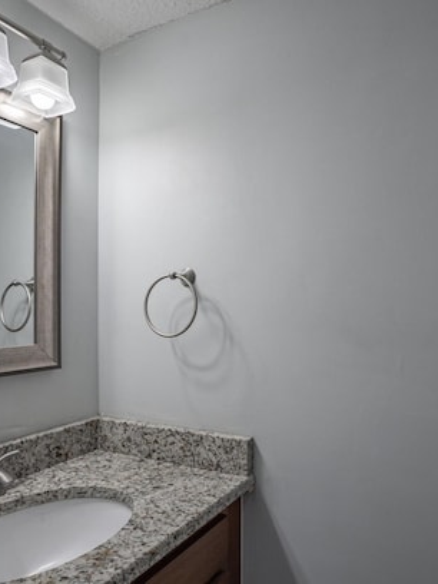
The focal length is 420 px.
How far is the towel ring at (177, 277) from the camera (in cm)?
137.6
